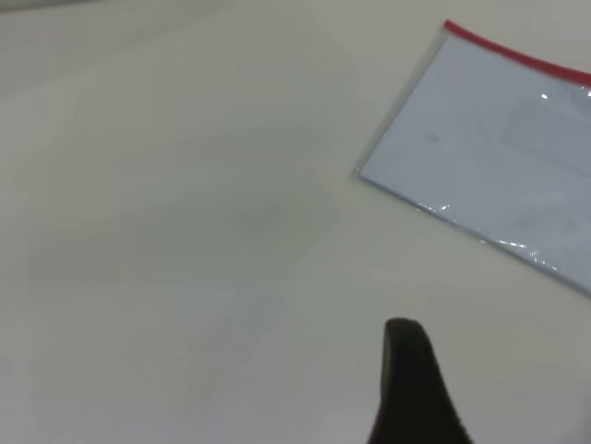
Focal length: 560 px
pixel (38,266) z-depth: 0.534 metres
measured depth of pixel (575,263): 0.536 metres
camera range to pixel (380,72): 0.626 metres
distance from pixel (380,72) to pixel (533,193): 0.207 metres
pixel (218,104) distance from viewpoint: 0.610 metres
